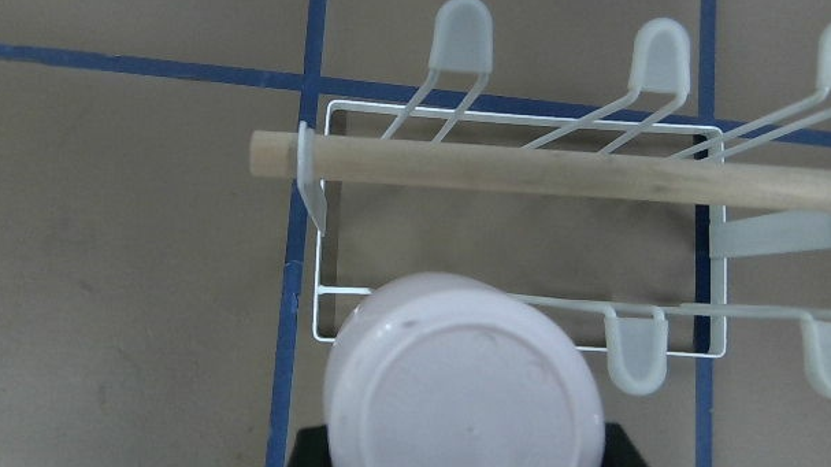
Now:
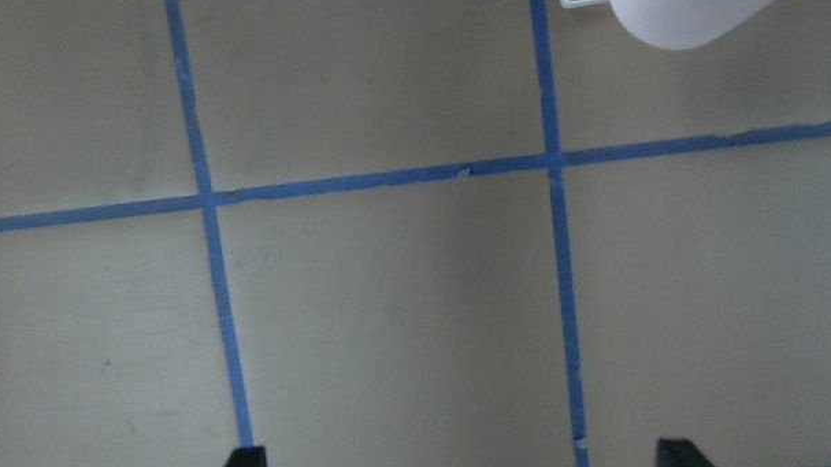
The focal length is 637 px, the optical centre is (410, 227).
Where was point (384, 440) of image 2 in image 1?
out of view
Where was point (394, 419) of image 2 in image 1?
out of view
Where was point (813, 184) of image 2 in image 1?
out of view
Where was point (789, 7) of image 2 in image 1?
hidden
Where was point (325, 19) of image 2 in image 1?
[29, 290]
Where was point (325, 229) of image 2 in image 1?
out of view
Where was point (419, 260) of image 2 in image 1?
out of view
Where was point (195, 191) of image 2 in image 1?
out of view
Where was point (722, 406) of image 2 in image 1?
out of view
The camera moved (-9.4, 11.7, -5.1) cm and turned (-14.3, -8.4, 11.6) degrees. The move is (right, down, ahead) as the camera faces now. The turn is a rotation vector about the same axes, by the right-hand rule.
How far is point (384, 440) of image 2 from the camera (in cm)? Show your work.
Match in image 1: out of view, so can't triangulate
Depth ≈ 45.7 cm
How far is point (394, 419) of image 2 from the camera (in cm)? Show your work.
Match in image 1: out of view, so can't triangulate
Depth ≈ 45.4 cm
